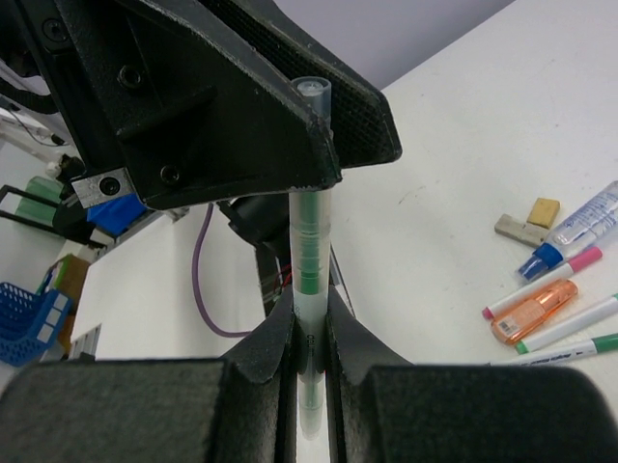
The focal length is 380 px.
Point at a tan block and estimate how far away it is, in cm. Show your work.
Location: (543, 211)
Edge pixels: (533, 206), (555, 217)
Apparent span = √((555 - 533)² + (217 - 206)²) = 25 px
Actual span ≈ 2.5 cm
Depth = focal length · actual span / apparent span = 380 · 2.5 / 25 = 38.0 cm
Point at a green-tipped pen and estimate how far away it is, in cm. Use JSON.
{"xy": [570, 325], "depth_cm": 33.6}
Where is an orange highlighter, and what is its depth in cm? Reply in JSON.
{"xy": [533, 311], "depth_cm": 35.4}
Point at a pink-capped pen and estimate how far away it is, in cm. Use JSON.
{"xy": [526, 292], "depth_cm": 36.8}
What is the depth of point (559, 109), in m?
0.469
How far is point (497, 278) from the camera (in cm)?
40.0
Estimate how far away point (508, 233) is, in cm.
41.0
